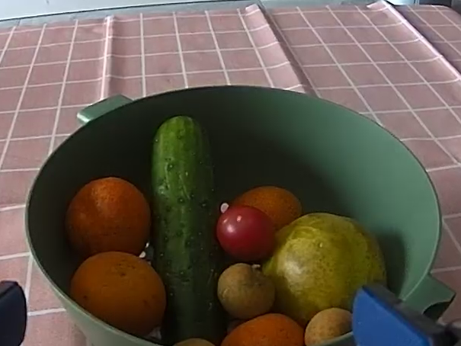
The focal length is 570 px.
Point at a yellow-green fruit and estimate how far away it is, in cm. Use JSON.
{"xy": [327, 266], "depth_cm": 25.6}
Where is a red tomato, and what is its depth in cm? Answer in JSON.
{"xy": [244, 232], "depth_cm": 27.7}
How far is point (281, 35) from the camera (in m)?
0.61
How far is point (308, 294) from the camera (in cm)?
25.5
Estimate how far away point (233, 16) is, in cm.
66.0
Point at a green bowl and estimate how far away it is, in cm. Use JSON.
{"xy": [418, 184], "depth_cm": 27.4}
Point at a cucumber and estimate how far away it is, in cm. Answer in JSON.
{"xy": [182, 220], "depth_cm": 28.7}
